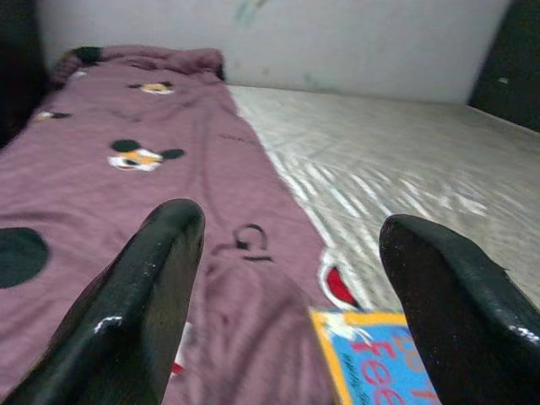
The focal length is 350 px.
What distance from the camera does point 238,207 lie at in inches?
19.47

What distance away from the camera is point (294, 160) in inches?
30.30

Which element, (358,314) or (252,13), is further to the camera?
(252,13)

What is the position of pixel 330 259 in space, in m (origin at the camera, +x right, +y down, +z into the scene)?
(0.072, 0.072, 0.424)

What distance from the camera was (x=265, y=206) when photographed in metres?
0.502

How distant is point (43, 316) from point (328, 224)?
392 millimetres

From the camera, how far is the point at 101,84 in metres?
0.986

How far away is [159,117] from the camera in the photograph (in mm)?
829

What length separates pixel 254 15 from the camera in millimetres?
1301

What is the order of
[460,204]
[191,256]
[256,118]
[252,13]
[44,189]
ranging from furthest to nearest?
[252,13] > [256,118] > [460,204] > [44,189] > [191,256]

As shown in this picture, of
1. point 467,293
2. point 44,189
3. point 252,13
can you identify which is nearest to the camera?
point 467,293

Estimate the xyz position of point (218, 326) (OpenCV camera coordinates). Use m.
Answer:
(-0.040, 0.094, 0.258)

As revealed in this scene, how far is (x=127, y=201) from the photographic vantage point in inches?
19.64

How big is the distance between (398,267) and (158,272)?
0.063m

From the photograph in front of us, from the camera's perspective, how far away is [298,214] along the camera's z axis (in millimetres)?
485

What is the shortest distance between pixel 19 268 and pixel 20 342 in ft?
0.332

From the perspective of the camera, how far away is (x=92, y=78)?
3.391ft

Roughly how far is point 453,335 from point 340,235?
1.540 ft

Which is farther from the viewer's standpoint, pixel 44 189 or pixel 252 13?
pixel 252 13

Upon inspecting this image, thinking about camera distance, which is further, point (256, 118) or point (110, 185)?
point (256, 118)

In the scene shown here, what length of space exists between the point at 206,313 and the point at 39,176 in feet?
1.396

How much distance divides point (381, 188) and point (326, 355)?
1.536 ft

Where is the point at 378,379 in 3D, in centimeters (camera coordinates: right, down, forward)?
(9.3, 15.6, 29.9)
